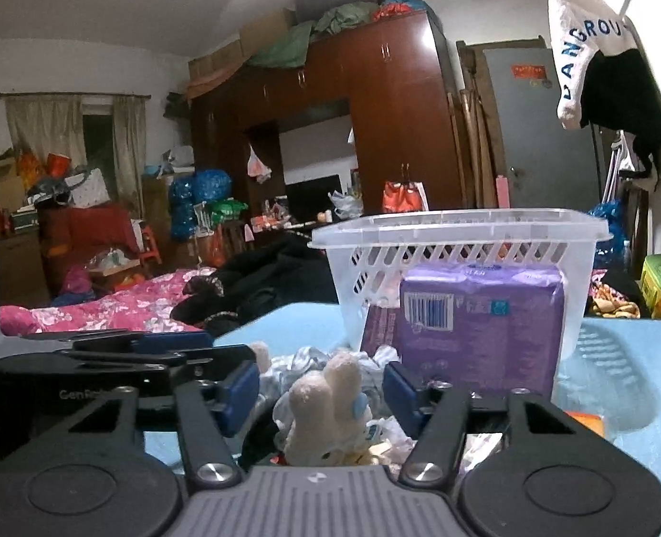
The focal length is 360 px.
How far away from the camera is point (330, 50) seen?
2.57 m

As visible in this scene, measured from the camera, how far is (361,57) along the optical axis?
2.46 m

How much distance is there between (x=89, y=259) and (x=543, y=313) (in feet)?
10.63

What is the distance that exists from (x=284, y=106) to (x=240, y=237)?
50.67 inches

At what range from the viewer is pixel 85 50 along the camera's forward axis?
8.997 ft

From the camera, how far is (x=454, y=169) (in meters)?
2.34

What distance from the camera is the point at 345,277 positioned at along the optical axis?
1.122 feet

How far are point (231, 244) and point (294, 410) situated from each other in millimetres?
3221

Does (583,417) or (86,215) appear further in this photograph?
(86,215)

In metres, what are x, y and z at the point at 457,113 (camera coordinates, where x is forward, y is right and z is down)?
(2.396, 0.961, -1.177)

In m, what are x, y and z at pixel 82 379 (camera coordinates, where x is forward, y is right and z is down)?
(0.114, -0.101, 0.044)

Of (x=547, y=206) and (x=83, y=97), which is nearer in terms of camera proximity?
(x=547, y=206)

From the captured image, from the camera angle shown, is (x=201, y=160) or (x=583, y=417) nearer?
(x=583, y=417)

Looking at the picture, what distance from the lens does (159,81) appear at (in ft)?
11.69

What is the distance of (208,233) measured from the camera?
3154mm

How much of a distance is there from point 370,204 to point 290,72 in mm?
1400

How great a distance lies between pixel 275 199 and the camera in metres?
3.49
